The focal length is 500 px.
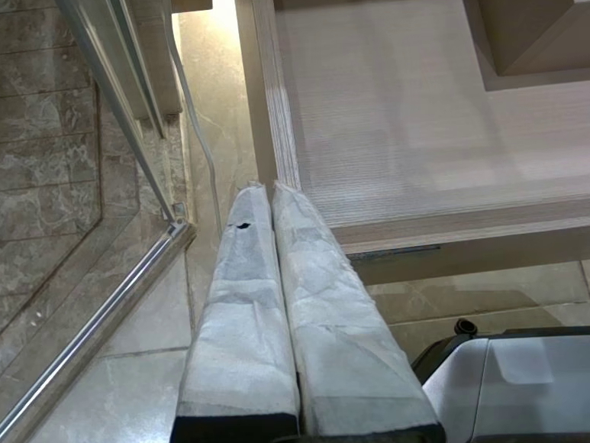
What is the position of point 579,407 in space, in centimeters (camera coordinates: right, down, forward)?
(24.7, 16.4, 47.0)

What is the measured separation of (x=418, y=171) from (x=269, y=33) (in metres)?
0.20

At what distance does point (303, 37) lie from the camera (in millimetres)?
519

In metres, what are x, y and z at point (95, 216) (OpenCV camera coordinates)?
(-0.288, -0.007, 0.669)

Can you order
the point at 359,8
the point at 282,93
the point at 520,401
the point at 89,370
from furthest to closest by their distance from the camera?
1. the point at 89,370
2. the point at 359,8
3. the point at 520,401
4. the point at 282,93

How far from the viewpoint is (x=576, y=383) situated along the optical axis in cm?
47.4

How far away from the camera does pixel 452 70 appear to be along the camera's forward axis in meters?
0.53

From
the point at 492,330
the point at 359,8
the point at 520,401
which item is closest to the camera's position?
the point at 520,401

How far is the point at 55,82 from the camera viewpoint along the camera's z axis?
71.7 cm

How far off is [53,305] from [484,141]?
0.55 meters

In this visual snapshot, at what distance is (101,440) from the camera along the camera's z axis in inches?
23.69

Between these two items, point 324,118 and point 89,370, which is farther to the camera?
point 89,370

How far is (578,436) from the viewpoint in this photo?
0.47m

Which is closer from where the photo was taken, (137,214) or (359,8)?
(359,8)

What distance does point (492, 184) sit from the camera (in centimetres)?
50.1

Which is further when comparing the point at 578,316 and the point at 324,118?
the point at 578,316

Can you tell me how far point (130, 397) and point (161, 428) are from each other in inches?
2.24

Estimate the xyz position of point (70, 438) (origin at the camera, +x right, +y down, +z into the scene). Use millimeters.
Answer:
(-291, 282, 596)

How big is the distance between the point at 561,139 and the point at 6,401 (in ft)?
2.29

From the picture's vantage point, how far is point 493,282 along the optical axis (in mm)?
738

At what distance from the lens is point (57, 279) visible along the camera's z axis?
632 millimetres

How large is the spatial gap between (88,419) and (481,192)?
540mm

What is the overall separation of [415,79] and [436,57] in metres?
0.04
